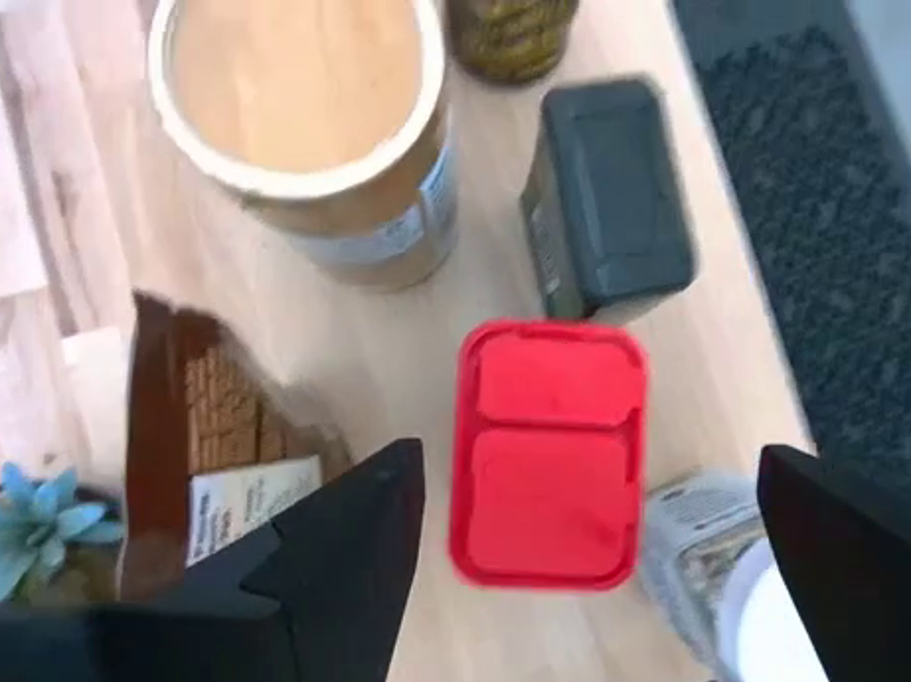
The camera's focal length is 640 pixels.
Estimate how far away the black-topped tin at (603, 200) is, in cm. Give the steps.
Physical size ~ 5.9 cm
Endpoints: (581, 84), (624, 309)
Apparent size = sqrt((624 - 581)**2 + (309 - 84)**2) = 229 px
Depth = focal length * physical size / apparent size = 640 * 5.9 / 229 = 16.5 cm
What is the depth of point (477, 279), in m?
0.24
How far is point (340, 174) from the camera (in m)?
0.13
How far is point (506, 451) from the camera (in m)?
0.13
